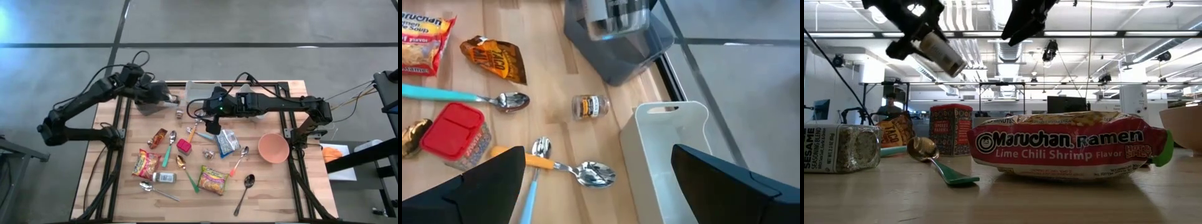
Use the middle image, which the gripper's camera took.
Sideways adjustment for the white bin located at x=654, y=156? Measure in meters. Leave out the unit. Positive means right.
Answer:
0.116
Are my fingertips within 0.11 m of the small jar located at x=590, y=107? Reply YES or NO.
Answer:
NO
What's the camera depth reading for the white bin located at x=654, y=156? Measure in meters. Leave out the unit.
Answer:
0.391
